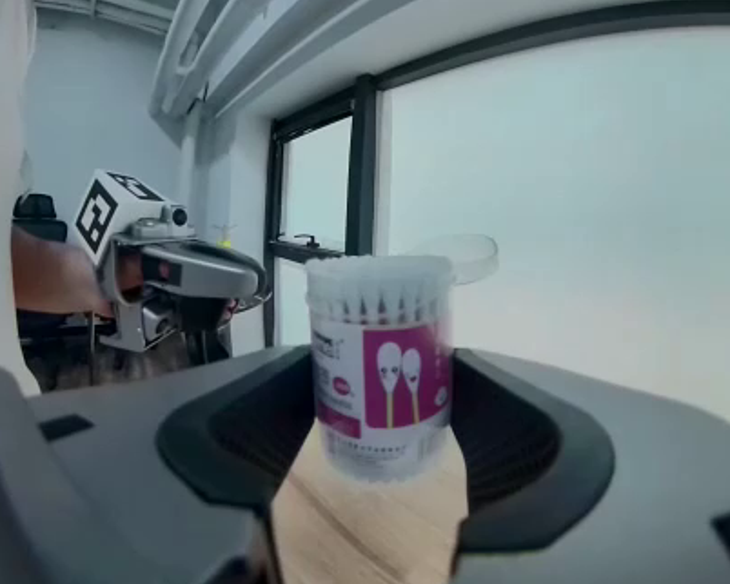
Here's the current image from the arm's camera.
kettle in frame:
no
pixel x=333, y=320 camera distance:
3.3 inches
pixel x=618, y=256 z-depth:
23.9 inches
